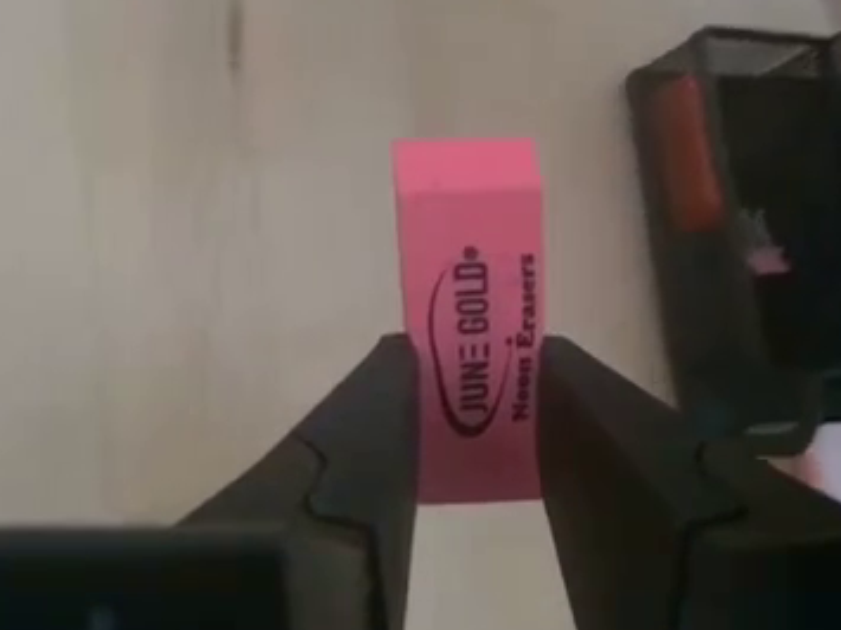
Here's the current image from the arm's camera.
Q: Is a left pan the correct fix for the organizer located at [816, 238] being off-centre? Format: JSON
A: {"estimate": "no"}
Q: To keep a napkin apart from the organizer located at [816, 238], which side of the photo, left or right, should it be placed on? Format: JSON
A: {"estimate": "left"}
